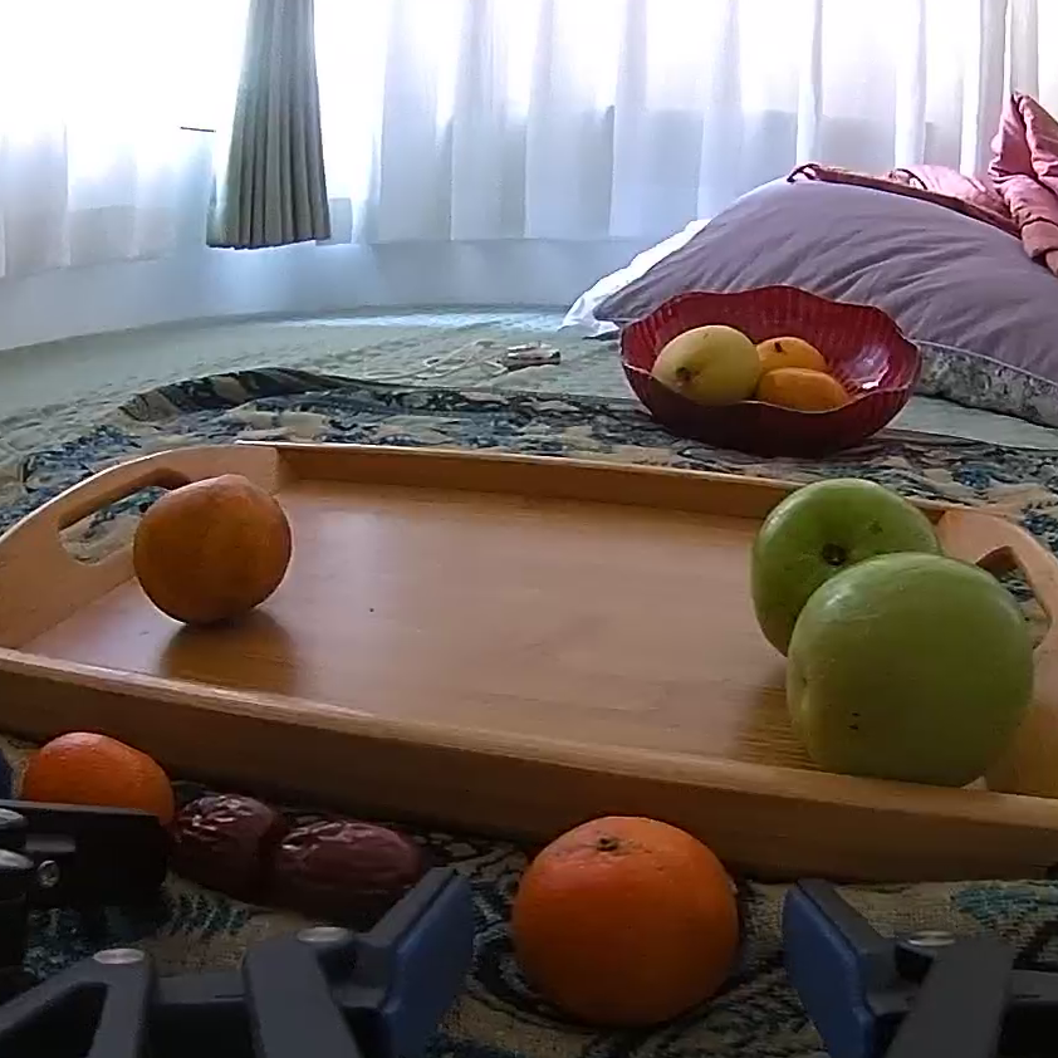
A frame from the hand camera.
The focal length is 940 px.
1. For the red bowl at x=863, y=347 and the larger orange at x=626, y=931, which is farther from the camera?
the red bowl
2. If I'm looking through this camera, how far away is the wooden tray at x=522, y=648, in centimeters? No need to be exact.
around 28 cm
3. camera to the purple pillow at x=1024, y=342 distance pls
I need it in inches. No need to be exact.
around 34 in
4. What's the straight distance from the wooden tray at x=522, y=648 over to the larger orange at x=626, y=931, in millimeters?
around 144 mm
